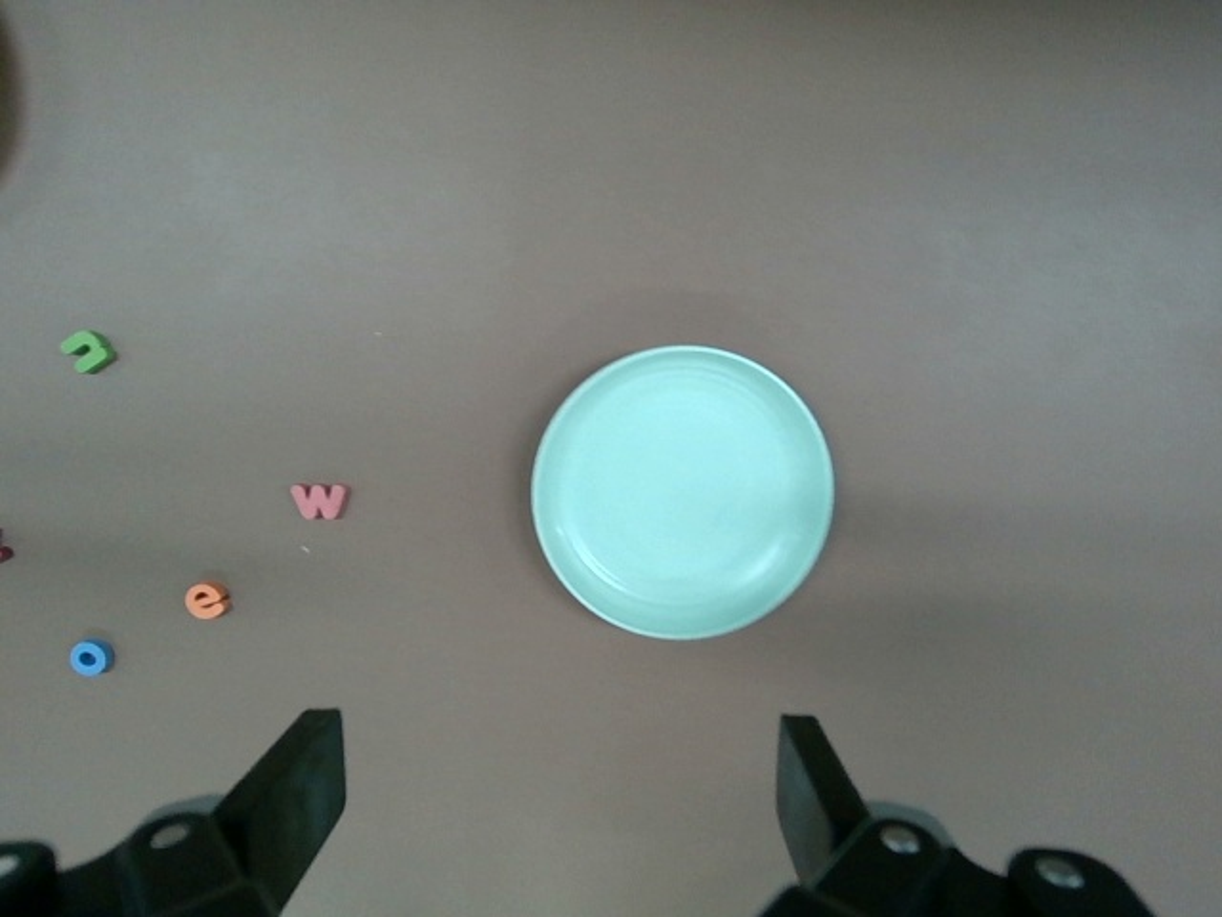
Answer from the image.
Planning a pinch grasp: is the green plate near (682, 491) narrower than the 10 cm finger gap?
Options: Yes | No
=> No
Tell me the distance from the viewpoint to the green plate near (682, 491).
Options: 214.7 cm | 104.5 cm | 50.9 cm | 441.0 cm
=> 50.9 cm
